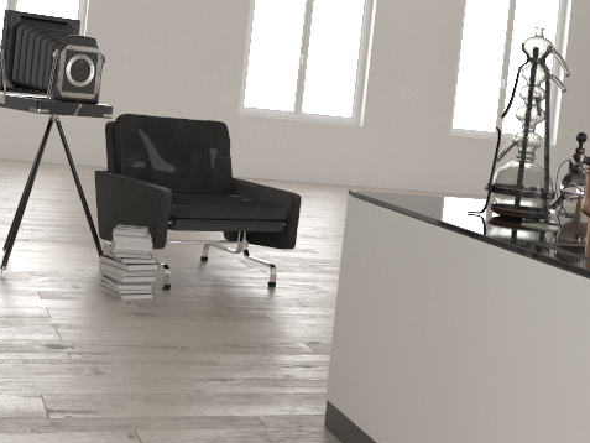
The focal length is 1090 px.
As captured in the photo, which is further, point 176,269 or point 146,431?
point 176,269

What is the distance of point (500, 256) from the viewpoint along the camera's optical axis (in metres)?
3.00

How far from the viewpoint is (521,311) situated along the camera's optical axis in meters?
2.88

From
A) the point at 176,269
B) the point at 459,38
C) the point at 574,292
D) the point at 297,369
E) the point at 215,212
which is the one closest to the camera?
the point at 574,292

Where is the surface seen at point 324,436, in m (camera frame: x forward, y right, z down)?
(4.08, 0.11, 0.77)

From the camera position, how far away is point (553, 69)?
16.0 metres

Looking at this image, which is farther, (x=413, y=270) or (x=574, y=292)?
(x=413, y=270)

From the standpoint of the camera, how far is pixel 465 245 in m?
3.19

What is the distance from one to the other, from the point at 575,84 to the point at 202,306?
11209mm

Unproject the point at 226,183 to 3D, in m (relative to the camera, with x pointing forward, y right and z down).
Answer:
(7.37, -0.45, -0.26)

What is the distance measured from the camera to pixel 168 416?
4147 millimetres

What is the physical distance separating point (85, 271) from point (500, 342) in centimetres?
425

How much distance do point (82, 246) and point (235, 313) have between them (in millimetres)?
2064

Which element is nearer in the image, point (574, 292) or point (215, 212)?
point (574, 292)

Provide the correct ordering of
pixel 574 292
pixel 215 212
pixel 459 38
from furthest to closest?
pixel 459 38 > pixel 215 212 > pixel 574 292

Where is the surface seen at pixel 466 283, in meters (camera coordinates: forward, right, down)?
(3.18, 0.50, 0.18)

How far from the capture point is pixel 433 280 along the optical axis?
3380mm

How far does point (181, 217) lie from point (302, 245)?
2.52 meters

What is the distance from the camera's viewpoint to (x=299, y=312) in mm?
6222

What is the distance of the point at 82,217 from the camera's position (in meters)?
9.20

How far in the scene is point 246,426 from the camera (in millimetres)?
4111

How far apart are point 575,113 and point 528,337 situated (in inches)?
545

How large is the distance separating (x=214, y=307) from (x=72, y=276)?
3.29ft
